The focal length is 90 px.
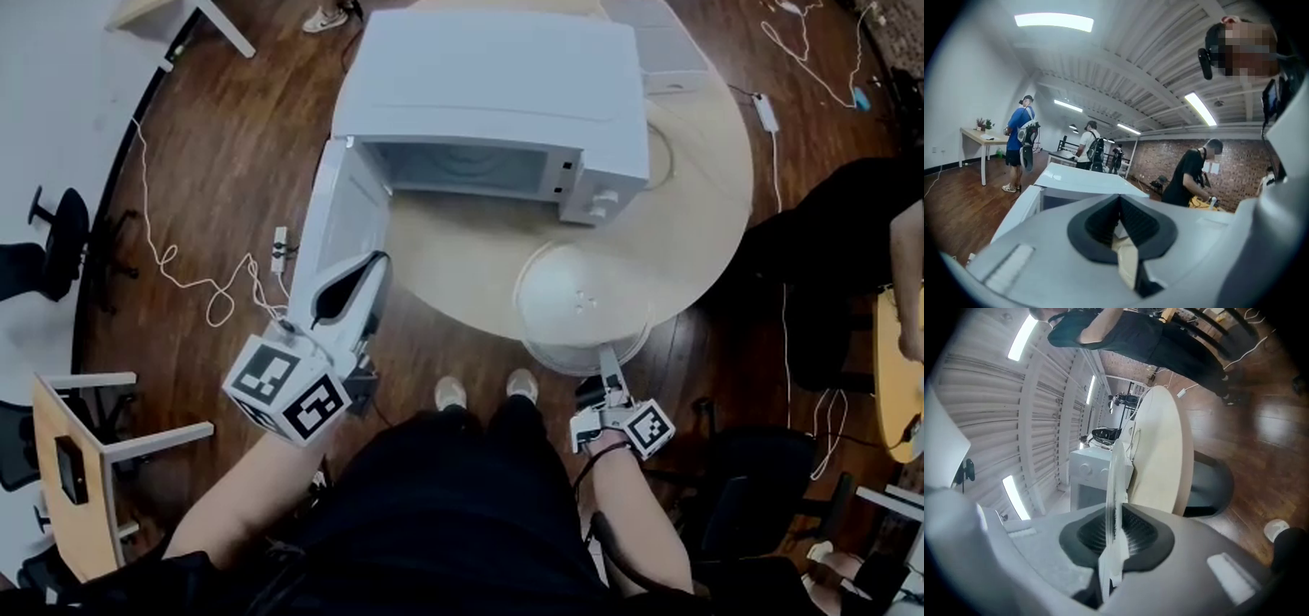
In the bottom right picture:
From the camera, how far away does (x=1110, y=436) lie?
1414 millimetres

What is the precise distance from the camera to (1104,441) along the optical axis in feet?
4.658

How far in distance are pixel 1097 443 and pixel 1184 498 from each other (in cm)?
147.0

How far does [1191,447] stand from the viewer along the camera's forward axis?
0.103 meters

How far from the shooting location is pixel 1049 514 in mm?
2211

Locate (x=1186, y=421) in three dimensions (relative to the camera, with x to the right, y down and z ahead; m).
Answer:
(0.103, -0.059, 0.112)

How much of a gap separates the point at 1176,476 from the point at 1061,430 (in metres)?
3.409

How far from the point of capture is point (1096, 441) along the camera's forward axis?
57.45 inches

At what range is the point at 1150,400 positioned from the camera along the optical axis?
30.2cm

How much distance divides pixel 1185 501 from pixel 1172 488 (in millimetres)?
24

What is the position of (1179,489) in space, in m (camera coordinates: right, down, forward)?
(0.077, 0.037, 0.100)

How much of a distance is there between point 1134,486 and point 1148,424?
0.211 meters

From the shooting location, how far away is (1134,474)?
0.312 metres

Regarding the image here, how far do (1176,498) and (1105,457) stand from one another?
24.7 cm

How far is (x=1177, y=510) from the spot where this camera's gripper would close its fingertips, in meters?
0.085

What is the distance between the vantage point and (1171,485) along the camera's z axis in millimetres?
115

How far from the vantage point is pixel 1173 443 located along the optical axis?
0.128 metres

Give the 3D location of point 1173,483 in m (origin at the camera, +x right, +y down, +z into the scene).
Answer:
(0.075, 0.032, 0.112)

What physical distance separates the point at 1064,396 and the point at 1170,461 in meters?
3.482
